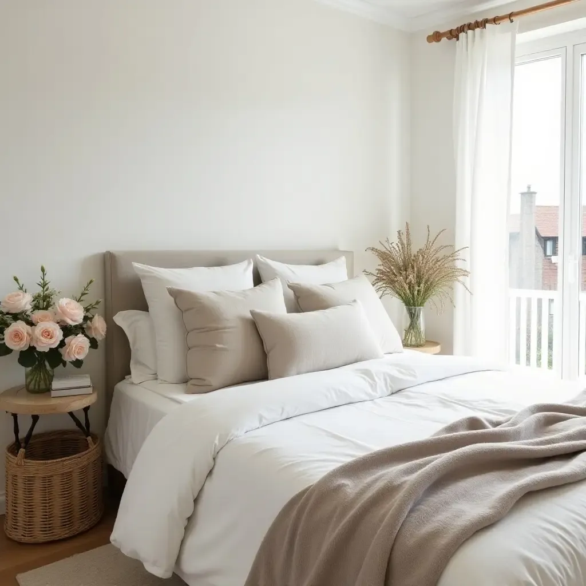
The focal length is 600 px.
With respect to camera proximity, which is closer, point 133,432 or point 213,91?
point 133,432

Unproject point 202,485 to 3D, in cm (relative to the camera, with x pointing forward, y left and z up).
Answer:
(186, 28, -60)

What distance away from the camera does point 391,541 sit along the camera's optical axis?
1.27 m

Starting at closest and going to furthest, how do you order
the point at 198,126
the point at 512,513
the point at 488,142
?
the point at 512,513 < the point at 198,126 < the point at 488,142

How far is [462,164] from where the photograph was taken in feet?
12.8

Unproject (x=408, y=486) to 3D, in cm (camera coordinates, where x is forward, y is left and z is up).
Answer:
(138, -27, -45)

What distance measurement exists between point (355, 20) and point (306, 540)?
11.2ft

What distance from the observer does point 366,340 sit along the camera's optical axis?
2797mm

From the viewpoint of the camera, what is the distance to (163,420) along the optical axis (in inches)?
83.3

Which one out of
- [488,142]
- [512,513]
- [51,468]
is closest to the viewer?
[512,513]

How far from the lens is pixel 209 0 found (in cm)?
315

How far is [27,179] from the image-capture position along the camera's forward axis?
8.59 ft

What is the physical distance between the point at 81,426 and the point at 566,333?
2.88 meters

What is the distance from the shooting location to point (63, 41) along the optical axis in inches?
106

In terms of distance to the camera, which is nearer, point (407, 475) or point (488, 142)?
point (407, 475)

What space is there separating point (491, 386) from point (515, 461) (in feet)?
3.22

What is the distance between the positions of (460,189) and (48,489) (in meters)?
2.95

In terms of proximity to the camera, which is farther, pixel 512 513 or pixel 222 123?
pixel 222 123

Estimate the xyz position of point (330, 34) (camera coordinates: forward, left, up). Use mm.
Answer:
(3754, -235, 1625)

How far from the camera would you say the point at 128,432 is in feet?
8.50

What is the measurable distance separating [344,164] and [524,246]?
1.30 m

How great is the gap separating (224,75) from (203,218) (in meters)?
0.79

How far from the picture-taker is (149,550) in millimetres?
1888
